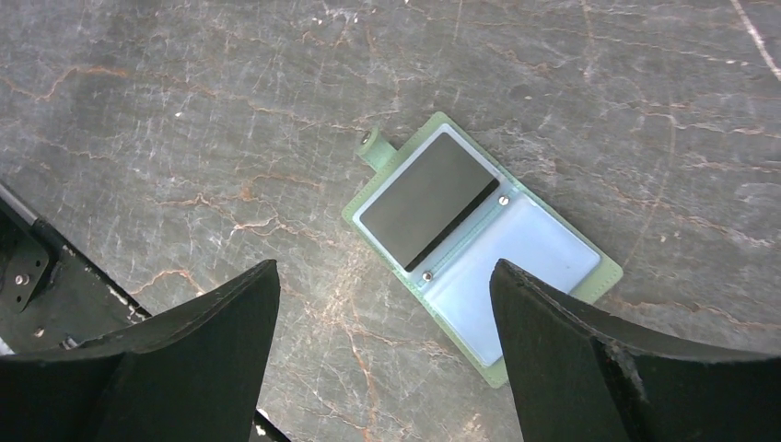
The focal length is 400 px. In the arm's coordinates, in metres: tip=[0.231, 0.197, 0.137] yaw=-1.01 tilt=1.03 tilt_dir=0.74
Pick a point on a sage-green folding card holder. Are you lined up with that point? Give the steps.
Sage-green folding card holder: pixel (508, 227)
Going straight down, the gripper lands at: (438, 267)
Gap right in the picture ~ 0.046 m
Gap up in the picture ~ 0.025 m
Picture right, in the arm's axes = (cos(yaw), sin(yaw)) = (cos(-1.01), sin(-1.01)) = (0.532, -0.847)
Picture up, in the arm's axes = (-sin(yaw), cos(yaw)) = (0.847, 0.532)
Move = gap right * picture right + gap up * picture up = 0.046 * (0.532, -0.847) + 0.025 * (0.847, 0.532) = (0.046, -0.026) m
Goal = tip + move = (0.231, 0.197) + (0.046, -0.026) = (0.277, 0.171) m
Length of the move = sqrt(0.046**2 + (-0.026)**2) = 0.053 m
Lined up (within 0.02 m)? 0.053 >= 0.02, so no
